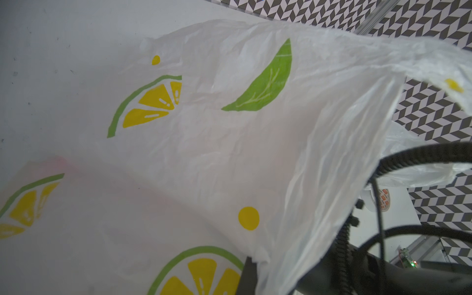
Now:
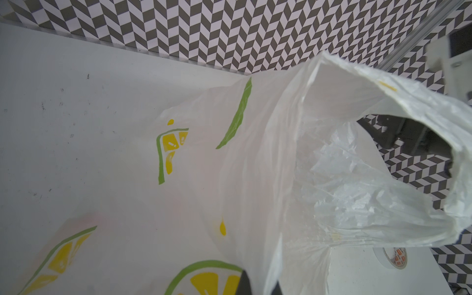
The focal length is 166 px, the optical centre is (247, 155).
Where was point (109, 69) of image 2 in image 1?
out of view
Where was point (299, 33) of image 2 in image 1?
out of view
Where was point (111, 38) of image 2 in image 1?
out of view
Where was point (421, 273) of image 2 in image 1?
[400, 216]
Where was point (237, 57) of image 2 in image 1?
out of view
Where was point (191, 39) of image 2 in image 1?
out of view
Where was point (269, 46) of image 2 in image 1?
out of view
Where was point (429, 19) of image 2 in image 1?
out of view
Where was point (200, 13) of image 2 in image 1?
out of view
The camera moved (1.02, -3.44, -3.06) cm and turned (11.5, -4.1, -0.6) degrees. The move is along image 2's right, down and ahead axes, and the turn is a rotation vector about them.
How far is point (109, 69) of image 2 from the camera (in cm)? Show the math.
Same point in image 1: out of view, so can't triangulate
Depth ≈ 37.2 cm
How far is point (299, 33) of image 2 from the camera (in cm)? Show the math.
Same point in image 1: out of view, so can't triangulate
Depth ≈ 49.1 cm
